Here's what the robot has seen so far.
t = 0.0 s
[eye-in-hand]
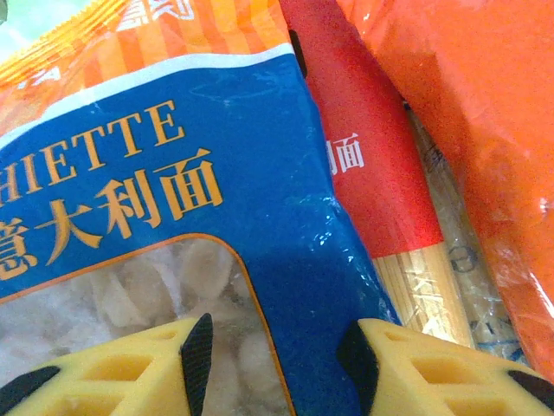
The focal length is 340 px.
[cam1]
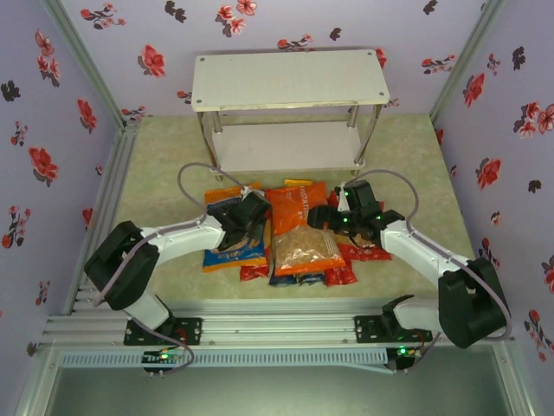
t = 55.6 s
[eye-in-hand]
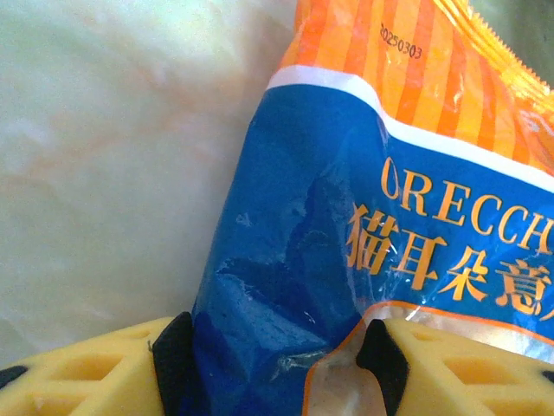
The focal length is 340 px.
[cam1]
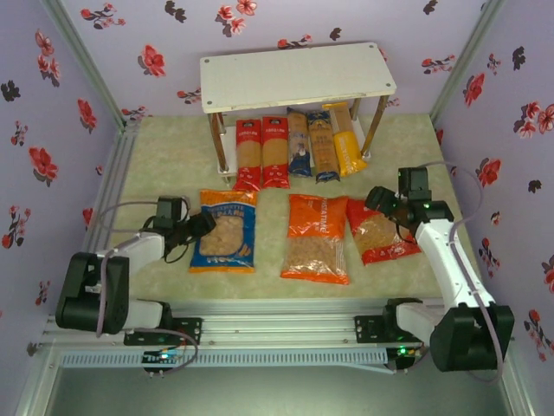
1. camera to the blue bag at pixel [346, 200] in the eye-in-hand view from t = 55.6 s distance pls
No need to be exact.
8 cm
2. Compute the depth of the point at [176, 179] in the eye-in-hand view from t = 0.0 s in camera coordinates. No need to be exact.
9 cm
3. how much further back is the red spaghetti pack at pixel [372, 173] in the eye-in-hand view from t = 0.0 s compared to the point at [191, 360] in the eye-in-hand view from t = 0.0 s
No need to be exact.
3 cm
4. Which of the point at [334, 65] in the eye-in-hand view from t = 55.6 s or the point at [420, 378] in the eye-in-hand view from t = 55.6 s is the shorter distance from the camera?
The point at [420, 378] in the eye-in-hand view from t = 55.6 s
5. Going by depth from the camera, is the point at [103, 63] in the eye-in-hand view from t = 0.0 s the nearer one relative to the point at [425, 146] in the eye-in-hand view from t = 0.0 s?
Yes
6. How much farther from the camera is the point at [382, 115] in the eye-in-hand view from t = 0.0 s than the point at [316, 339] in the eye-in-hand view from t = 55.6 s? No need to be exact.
4 cm
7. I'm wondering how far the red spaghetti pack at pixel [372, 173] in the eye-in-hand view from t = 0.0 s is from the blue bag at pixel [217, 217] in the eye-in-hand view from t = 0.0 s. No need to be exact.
5 cm
